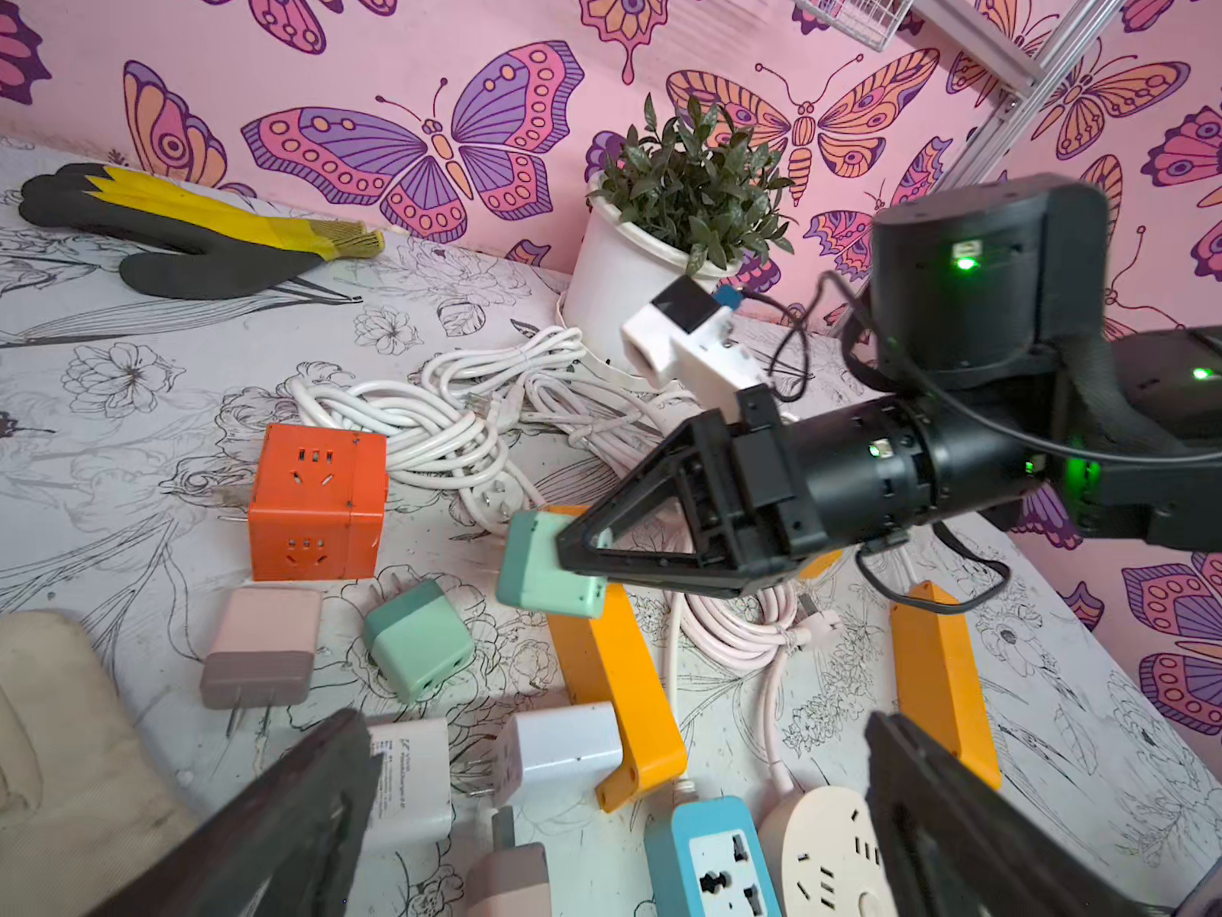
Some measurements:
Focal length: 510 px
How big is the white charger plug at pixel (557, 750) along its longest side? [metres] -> 0.059 m
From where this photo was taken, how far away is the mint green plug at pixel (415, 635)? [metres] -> 0.265 m
